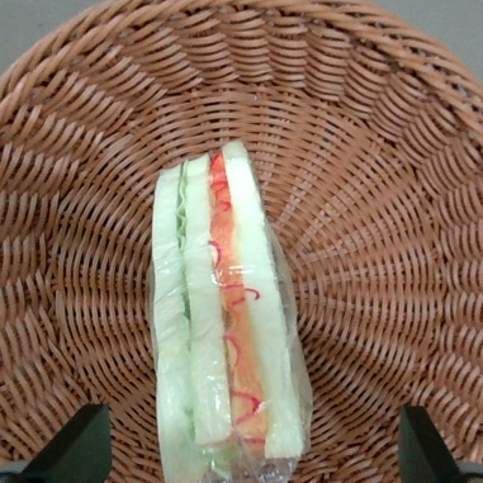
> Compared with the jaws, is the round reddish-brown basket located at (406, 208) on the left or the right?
Right
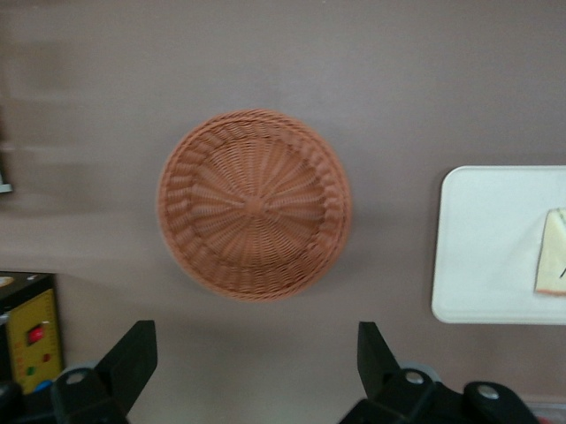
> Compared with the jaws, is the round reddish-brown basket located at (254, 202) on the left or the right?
Left
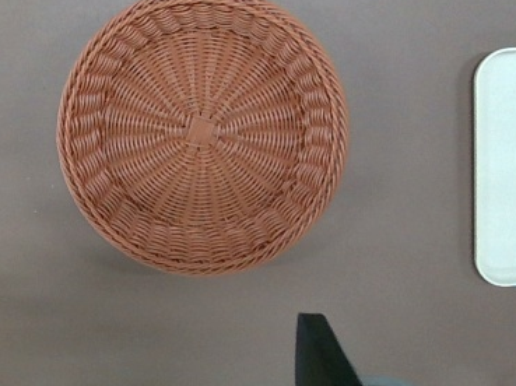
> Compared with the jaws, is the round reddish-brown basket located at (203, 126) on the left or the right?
Right
